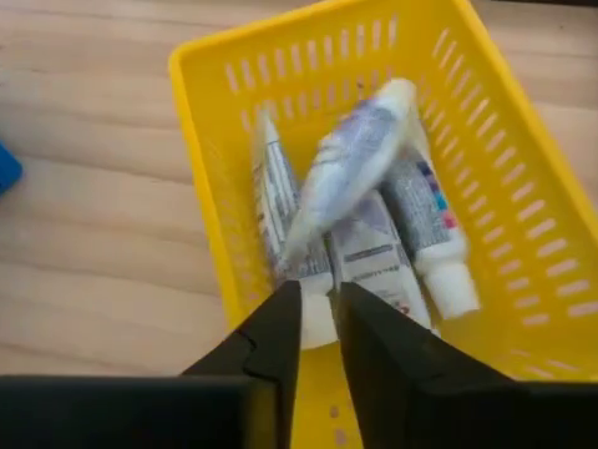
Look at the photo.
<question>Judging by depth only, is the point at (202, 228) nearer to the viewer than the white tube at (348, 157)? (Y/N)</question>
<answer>N.</answer>
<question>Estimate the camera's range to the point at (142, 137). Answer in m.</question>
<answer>0.210 meters.</answer>
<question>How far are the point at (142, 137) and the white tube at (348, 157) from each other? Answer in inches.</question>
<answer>4.6 inches.</answer>
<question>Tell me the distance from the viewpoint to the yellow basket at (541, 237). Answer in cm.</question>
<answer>14.3 centimeters.</answer>
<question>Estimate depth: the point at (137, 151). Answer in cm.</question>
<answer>20.7 centimeters.</answer>
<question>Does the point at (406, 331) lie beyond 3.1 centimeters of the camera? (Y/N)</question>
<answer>Y.</answer>
